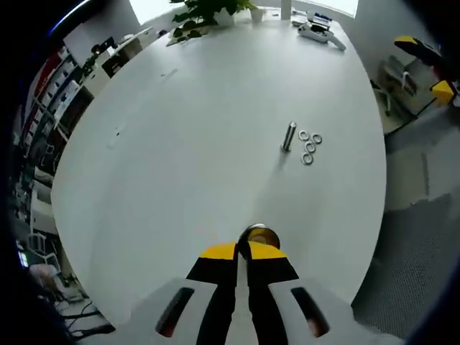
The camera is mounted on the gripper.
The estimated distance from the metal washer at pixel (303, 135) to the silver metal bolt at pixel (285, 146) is 4.9 cm.
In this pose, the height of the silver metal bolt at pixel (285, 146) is 6.0 cm.
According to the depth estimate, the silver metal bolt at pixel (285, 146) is 21.2 cm from the camera.
